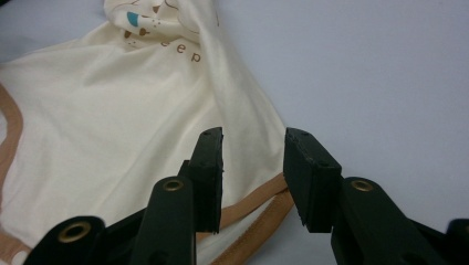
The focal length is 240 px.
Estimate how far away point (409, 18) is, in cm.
21.6
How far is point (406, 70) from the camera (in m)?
0.189
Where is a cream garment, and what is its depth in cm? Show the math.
Pixel: (120, 93)
Opposite edges: (24, 133), (257, 84)
Size in pixels = √((257 − 24)² + (133 − 84)²) = 238 px
Physical size ≈ 19.1 cm
Depth = focal length × physical size ÷ size in pixels = 240 × 19.1 ÷ 238 = 19.3 cm
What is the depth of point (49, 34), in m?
0.253
